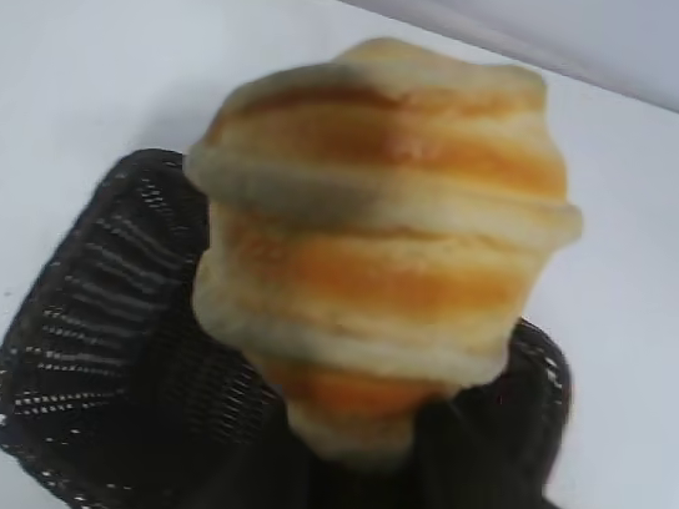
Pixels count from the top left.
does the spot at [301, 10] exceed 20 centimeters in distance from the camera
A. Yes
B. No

A. Yes

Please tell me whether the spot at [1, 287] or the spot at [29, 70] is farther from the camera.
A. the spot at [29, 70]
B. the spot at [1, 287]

A. the spot at [29, 70]

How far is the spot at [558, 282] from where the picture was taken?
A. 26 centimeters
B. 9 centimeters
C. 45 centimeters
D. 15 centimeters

C. 45 centimeters

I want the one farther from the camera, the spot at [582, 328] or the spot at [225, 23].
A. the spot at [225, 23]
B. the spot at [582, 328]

A. the spot at [225, 23]

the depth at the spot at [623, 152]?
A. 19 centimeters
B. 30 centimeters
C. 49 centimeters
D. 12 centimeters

C. 49 centimeters

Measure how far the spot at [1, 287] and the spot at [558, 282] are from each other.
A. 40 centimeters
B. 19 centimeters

A. 40 centimeters

